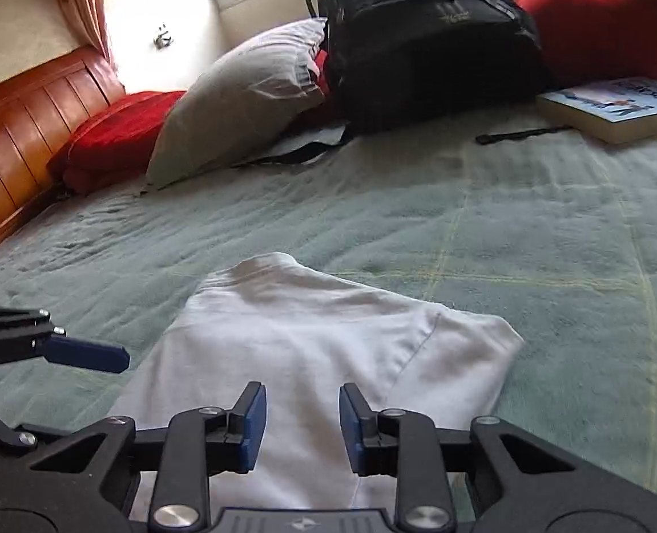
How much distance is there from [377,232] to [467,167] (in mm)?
149

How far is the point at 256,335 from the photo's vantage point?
0.273m

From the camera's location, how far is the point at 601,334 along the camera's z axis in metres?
0.213

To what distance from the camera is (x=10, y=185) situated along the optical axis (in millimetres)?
1211

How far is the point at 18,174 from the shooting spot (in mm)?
1239

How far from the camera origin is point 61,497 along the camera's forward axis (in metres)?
0.050

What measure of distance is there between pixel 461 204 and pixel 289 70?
555 mm

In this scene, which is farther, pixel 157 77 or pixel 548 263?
pixel 157 77

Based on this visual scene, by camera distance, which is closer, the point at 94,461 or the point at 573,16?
the point at 94,461

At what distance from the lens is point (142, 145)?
3.369ft

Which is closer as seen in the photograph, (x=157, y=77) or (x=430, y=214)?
(x=430, y=214)

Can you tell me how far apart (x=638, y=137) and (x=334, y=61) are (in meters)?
0.435

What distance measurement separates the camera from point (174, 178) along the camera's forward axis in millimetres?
840

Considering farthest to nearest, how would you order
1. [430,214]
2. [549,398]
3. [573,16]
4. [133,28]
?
1. [133,28]
2. [573,16]
3. [430,214]
4. [549,398]

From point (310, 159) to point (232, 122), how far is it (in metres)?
0.228

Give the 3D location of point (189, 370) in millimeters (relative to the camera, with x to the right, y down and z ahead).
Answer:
(-92, 69, 267)

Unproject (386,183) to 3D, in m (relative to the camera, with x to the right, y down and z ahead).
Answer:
(0.066, -0.093, 0.472)

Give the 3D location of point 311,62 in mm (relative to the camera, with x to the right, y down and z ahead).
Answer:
(-31, -436, 835)

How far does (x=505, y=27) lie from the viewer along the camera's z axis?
0.474 meters

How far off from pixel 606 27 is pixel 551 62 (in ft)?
0.477

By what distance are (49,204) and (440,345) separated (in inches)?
63.39

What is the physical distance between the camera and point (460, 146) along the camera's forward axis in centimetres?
50.0

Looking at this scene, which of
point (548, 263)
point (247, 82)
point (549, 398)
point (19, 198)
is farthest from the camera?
point (19, 198)
